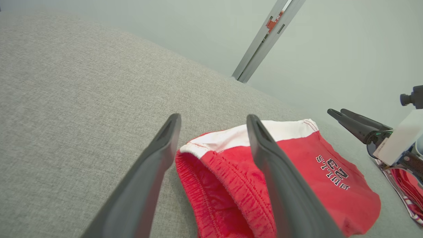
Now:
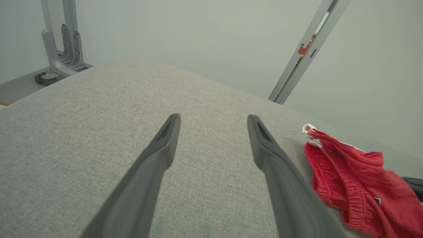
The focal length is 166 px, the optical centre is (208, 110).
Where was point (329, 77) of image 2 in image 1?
[294, 56]
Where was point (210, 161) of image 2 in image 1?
[132, 155]
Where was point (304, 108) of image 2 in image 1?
[266, 88]
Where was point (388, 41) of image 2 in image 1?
[354, 23]
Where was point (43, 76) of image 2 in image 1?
out of view
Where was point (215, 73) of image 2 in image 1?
[175, 41]
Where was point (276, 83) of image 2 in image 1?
[241, 58]
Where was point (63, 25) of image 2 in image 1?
out of view
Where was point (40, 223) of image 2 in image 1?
out of view
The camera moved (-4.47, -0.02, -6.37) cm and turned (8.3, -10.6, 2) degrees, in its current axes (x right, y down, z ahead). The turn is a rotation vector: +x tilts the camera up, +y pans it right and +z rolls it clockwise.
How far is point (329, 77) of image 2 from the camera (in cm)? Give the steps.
Match in image 1: (294, 56)
Lens distortion: small
With the camera's turn undone = (294, 56) rotated by (-8.3, 10.6, -2) degrees = (331, 73)
Parallax in y = 73 - 77 = -4 px, too small to triangulate
Depth ≈ 65.2 cm
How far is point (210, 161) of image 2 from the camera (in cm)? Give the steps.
Match in image 1: (132, 155)
Lens distortion: small
With the camera's turn undone = (132, 155) rotated by (-8.3, 10.6, -2) degrees = (166, 180)
Parallax in x = 166 - 210 = -44 px
Pixels from centre = 166 - 208 = -42 px
Depth = (focal length * move right - pixels from centre * move ahead) / parallax = (166 * (-4.47) - (-42) * (-6.37)) / (-44) = (-742.02 - 267.54) / (-44) = -1009.56 / (-44) = 22.9 cm
